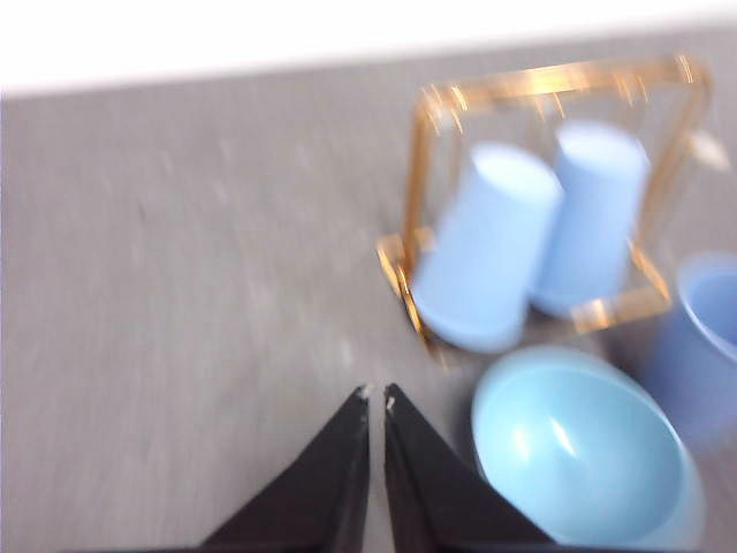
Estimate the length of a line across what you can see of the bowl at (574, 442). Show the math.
True span ≈ 12.3 cm
Edges: (474, 441), (687, 452)
Span in pixels = √((687 − 474)² + (452 − 441)²) = 213 px
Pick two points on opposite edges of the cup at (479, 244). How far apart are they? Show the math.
True span ≈ 6.7 cm
Edges: (437, 232), (537, 261)
Span in pixels = √((537 − 437)² + (261 − 232)²) = 104 px
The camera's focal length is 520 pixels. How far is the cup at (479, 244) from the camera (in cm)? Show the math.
Depth = focal length × true span ÷ span in pixels = 520 × 6.7 ÷ 104 = 33.5 cm
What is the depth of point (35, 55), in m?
0.638
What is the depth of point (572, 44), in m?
0.818
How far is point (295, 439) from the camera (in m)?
0.354
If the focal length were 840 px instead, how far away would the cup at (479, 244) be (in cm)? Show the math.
Depth = focal length × true span ÷ span in pixels = 840 × 6.7 ÷ 104 = 54.1 cm
